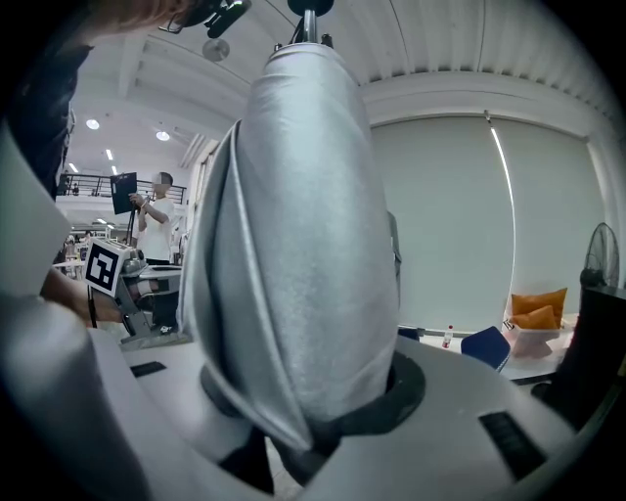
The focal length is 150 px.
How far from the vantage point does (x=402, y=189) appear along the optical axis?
1.19 meters

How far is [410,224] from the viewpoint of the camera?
116.8cm

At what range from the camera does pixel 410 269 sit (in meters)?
1.18

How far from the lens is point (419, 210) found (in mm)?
1122

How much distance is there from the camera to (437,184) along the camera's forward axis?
101.4cm

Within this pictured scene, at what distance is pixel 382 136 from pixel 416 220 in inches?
37.59

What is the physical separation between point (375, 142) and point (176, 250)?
5.78 m

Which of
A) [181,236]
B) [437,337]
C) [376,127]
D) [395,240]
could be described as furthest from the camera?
[181,236]

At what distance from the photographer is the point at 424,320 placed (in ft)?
3.61

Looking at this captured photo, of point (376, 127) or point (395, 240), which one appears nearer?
point (395, 240)

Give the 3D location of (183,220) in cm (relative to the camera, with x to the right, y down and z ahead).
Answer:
(-449.1, -109.2, 406.8)

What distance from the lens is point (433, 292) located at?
3.507 feet

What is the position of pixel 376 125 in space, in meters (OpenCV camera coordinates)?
(0.669, -1.367, 1.241)

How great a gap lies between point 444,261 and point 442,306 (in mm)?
403

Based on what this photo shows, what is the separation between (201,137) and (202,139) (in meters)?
0.10

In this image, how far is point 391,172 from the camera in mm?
1227

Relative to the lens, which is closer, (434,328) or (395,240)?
(395,240)
